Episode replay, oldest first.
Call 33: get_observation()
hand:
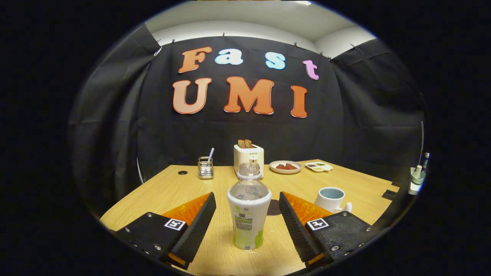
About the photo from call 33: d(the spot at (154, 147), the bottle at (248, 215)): 890 mm
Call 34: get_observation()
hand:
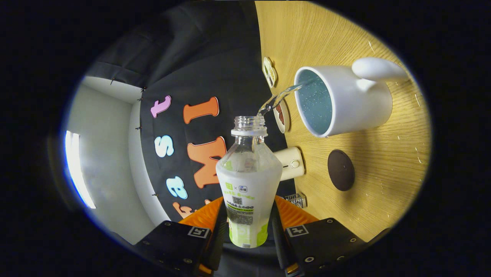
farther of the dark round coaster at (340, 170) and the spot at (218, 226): the dark round coaster at (340, 170)
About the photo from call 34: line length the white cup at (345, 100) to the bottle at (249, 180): 105 mm
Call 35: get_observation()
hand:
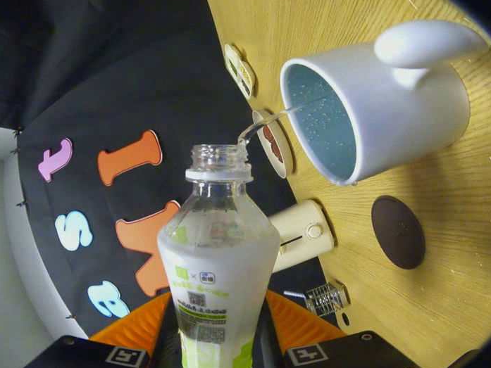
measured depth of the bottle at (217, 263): 84 mm
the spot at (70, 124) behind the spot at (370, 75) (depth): 762 mm
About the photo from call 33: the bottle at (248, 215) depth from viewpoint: 131 mm
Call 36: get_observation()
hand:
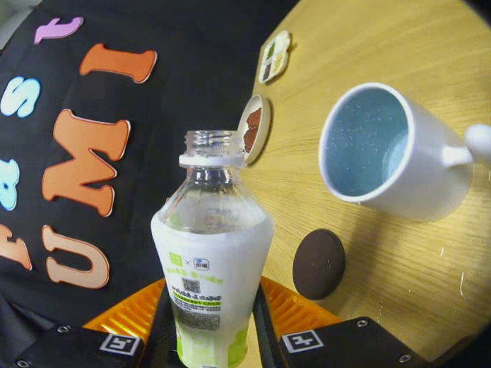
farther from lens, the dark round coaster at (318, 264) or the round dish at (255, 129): the round dish
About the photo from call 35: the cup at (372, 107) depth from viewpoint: 84 mm
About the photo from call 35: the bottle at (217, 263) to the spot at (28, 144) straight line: 1495 mm
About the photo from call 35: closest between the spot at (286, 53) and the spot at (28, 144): the spot at (286, 53)
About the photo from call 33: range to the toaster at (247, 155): 514 mm
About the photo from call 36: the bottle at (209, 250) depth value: 85 mm
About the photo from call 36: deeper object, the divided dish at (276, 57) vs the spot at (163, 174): the spot at (163, 174)
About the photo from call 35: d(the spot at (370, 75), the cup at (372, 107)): 20 mm
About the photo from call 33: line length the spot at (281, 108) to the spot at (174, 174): 814 mm
